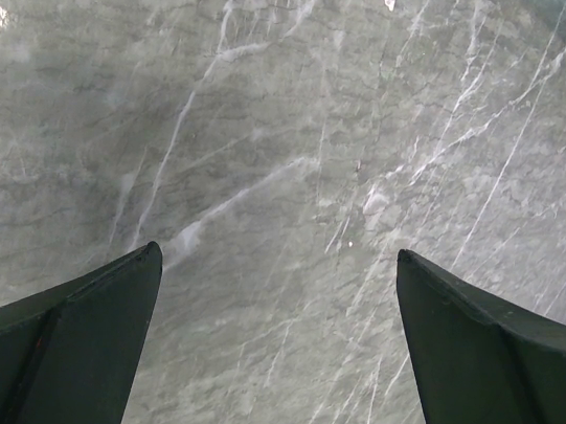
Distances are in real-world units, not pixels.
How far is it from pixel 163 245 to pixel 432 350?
14.8cm

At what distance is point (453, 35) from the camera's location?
0.288 m

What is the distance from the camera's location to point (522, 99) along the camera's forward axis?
36.3 cm

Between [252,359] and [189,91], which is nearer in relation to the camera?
[189,91]

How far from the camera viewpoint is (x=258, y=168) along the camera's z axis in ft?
0.761

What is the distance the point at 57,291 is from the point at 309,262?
0.188 metres

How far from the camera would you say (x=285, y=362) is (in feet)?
0.951

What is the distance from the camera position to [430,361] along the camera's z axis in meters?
0.110

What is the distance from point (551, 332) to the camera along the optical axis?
2.94 inches

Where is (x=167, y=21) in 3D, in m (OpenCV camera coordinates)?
(-0.052, -0.086, 0.184)

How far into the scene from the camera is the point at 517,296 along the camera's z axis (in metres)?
0.476

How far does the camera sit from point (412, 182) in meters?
0.310

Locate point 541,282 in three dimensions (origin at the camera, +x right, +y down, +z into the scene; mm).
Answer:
(327, 89, 506)

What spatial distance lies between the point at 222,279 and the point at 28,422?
16.2 centimetres

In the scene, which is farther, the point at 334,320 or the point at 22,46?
the point at 334,320

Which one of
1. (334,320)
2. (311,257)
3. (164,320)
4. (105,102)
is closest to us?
(105,102)

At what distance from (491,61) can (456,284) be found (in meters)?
0.285

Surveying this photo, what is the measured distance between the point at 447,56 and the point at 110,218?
25.1 cm

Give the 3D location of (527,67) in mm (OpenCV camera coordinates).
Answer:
(217, -128, 353)

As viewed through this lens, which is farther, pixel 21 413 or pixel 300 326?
pixel 300 326

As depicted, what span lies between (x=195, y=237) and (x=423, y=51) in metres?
0.197

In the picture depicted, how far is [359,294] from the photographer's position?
1.028ft

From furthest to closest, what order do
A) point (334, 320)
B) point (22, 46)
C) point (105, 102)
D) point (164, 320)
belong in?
point (334, 320)
point (164, 320)
point (105, 102)
point (22, 46)
